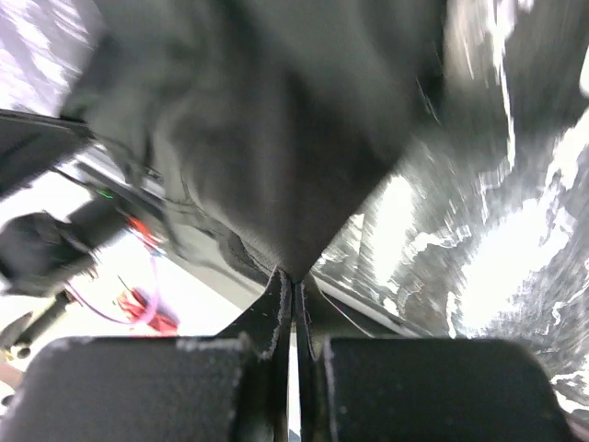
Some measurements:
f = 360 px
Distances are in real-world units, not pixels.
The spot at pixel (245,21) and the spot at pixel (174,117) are 9.3 centimeters apart.
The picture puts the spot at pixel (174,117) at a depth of 23.7 centimeters.
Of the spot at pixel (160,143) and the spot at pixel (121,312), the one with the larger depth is the spot at pixel (121,312).
